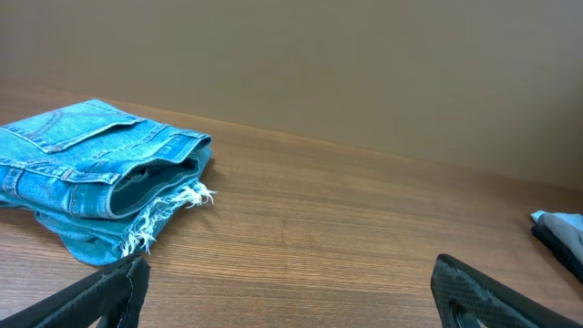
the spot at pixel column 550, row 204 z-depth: 0.675 m
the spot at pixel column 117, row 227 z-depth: 0.259 m
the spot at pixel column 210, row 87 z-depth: 0.566 m
